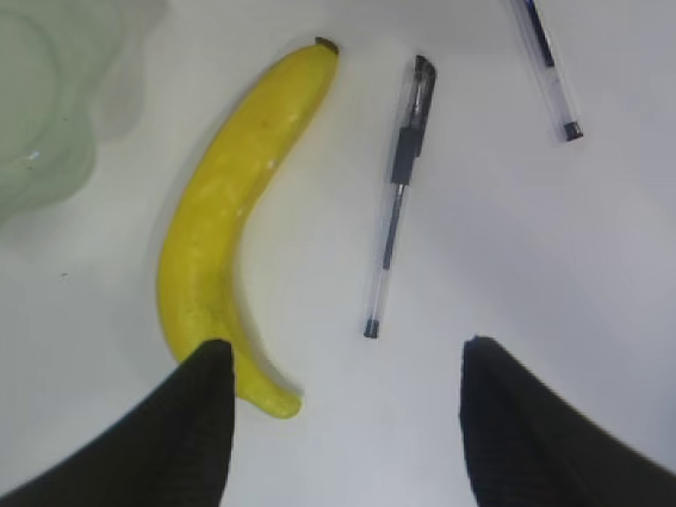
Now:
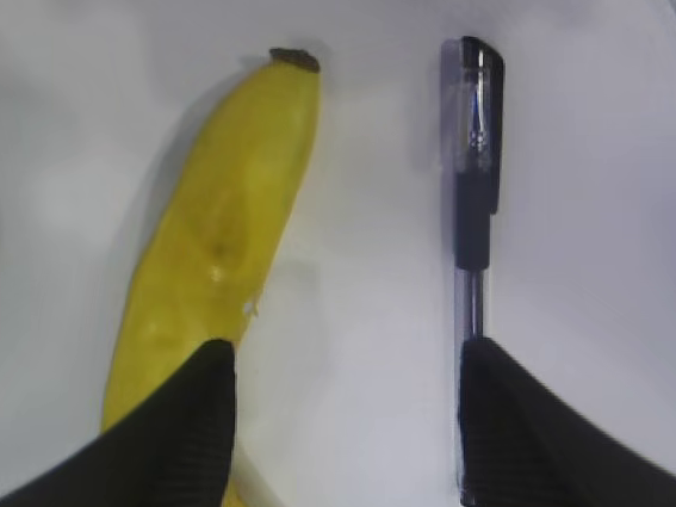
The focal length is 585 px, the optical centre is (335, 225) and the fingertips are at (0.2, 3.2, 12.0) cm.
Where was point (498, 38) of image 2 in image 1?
[436, 61]
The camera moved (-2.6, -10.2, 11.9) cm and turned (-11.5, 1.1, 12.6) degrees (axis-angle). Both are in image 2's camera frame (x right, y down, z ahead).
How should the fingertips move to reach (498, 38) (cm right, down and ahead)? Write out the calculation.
Match in image 1: (436, 61)
Lens distortion: small
Corrected for the turn = (436, 61) rotated by (11.5, -1.1, -12.6) degrees = (378, -93)
Disparity in y = -93 − 38 = -131 px
Pixels from centre = -93 − 225 = -318 px
Depth = (focal length × move down − pixels from centre × move ahead) ÷ disparity = (585 × (-10.2) − (-318) × 11.9) ÷ (-131) = (-5967 − (-3784.2)) ÷ (-131) = -2182.8 ÷ (-131) = 16.7 cm
Right of the camera = (x − centre x) × depth ÷ focal length = (498 − 335) × 16.7 ÷ 585 = 4.7 cm
Down from the camera = (y − centre y) × depth ÷ focal length = (38 − 225) × 16.7 ÷ 585 = -5.3 cm
From the fingertips = (right, down, depth) − fingertips = (4.7, -5.3, 16.7) − (0.2, 3.2, 12.0) = (4.5, -8.5, 4.7) cm
Would closing now pinch that exact spot? no
